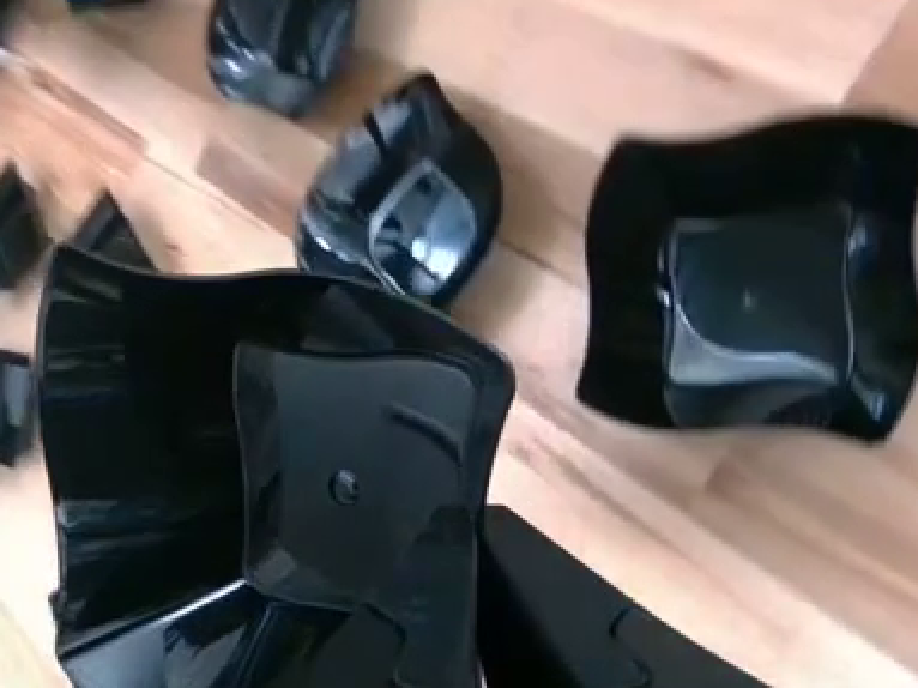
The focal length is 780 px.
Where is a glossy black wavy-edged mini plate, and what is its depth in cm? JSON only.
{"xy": [758, 327], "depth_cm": 24.0}
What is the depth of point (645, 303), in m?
0.253
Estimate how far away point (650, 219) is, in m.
0.247
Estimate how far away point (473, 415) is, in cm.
12.5
